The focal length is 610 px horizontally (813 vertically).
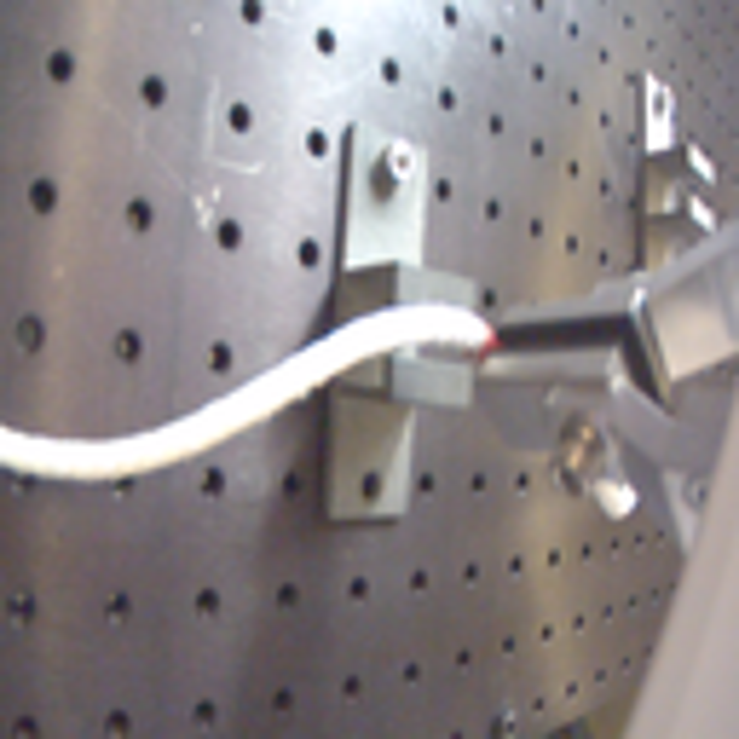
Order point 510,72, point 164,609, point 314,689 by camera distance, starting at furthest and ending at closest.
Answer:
point 510,72
point 314,689
point 164,609

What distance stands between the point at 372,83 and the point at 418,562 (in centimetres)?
11.7

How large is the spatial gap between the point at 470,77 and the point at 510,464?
10.8 cm

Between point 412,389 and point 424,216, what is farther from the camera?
point 424,216

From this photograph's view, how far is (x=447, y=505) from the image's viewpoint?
0.204 m

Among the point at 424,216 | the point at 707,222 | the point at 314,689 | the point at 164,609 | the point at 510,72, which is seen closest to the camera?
the point at 164,609

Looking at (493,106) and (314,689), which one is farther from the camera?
(493,106)

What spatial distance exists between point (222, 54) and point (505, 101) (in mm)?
113

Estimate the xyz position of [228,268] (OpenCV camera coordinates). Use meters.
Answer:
(-0.038, -0.021, 0.155)

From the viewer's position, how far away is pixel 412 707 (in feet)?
0.650

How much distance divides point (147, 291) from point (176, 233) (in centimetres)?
1.3

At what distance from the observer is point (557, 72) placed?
238 millimetres

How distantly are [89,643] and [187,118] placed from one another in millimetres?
103

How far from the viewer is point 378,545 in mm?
187

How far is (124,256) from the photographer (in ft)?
0.454

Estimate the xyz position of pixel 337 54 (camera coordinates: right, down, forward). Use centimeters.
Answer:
(-1.1, -7.2, 17.3)

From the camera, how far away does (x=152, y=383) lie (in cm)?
14.4

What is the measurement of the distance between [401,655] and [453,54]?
15.6cm

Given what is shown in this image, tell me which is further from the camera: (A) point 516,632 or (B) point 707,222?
(B) point 707,222

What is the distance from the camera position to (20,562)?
4.88 inches

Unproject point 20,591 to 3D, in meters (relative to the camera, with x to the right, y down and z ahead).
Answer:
(-0.084, 0.039, 0.124)

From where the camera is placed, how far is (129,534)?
141 mm

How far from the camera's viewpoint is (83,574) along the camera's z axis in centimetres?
13.4
